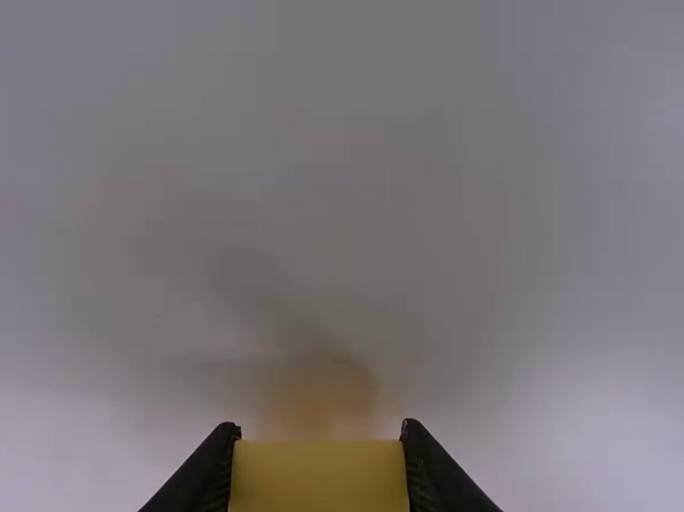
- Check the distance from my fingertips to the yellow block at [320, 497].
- Distance is 0.6 inches.
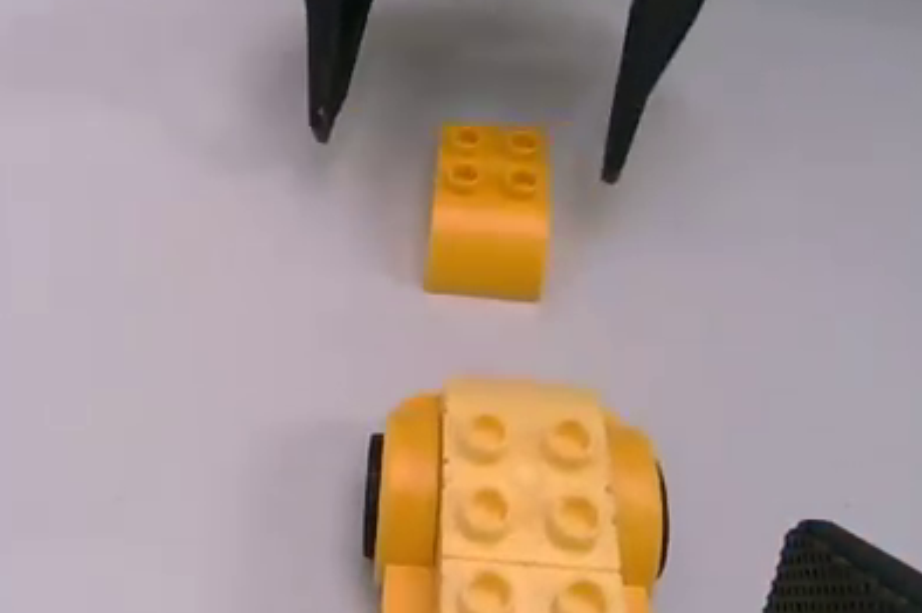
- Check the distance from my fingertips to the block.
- Distance is 6.4 inches.
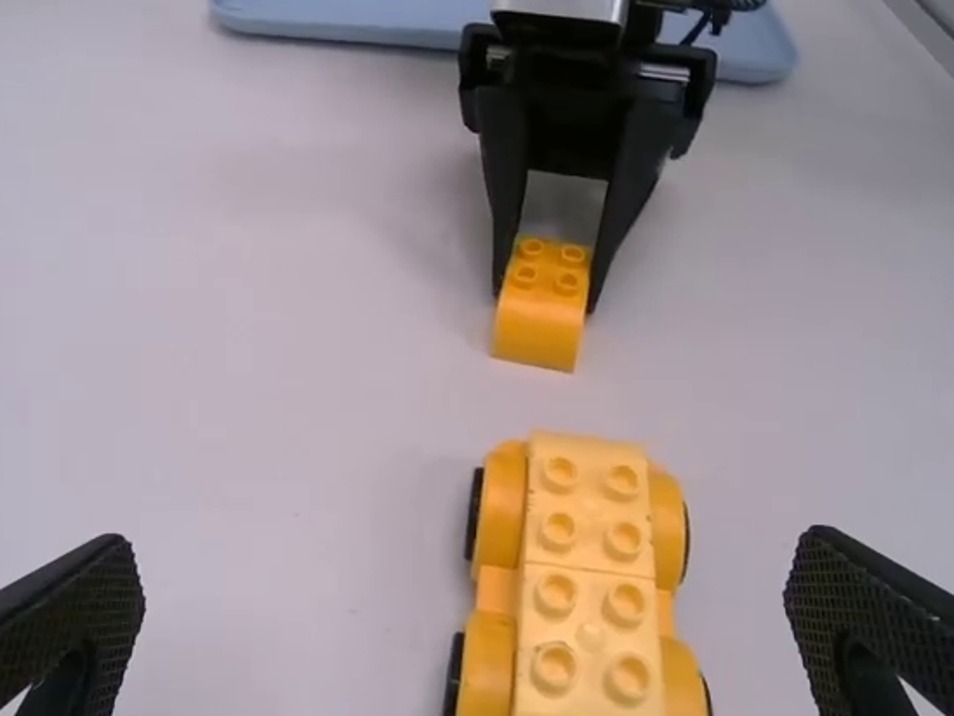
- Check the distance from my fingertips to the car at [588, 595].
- Distance is 3.0 inches.
